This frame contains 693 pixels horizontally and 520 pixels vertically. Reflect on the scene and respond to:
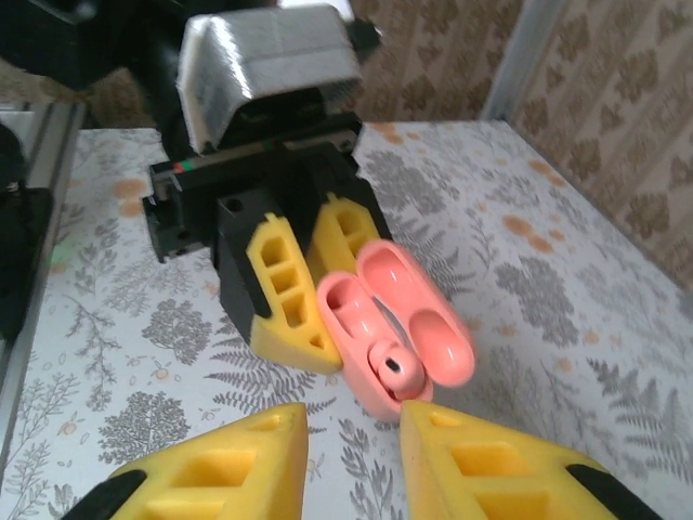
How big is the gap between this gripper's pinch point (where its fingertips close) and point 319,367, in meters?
0.073

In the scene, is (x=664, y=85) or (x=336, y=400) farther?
(x=664, y=85)

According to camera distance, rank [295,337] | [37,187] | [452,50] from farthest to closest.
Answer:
1. [452,50]
2. [37,187]
3. [295,337]

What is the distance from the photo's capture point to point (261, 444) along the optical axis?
7.1cm

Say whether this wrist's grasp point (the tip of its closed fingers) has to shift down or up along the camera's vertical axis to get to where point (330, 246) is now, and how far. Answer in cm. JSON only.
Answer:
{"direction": "up", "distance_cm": 4.1}

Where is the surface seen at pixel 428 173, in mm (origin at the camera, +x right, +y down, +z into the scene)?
(116, -127, 626)

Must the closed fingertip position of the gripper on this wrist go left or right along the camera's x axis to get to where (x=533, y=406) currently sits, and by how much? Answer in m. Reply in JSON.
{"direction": "right", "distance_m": 0.165}

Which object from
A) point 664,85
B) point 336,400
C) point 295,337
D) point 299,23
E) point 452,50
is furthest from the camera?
point 452,50

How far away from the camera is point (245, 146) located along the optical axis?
16.9 cm

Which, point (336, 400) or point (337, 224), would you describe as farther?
point (336, 400)

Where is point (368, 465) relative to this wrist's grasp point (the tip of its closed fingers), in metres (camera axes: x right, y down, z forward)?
(0.013, 0.123, 0.232)

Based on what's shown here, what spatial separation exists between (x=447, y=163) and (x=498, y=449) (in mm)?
627

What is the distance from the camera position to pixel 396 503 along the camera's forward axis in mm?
309

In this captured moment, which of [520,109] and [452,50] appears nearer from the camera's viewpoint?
[452,50]

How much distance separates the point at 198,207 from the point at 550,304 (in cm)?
42.6

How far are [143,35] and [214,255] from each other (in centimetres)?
11.1

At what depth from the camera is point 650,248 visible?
1.962 feet

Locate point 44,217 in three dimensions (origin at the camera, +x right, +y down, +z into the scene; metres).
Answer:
(-0.326, -0.045, 0.447)

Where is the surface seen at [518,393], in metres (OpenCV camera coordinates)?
(0.156, 0.124, 0.388)

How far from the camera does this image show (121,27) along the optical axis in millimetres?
200

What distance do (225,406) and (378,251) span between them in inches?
9.62

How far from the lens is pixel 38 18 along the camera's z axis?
18.5 cm

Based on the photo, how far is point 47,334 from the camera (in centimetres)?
36.1

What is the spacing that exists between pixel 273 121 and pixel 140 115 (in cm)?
63.1

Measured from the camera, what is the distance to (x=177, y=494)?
5.8cm

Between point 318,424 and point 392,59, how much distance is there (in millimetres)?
617

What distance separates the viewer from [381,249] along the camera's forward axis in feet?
0.525
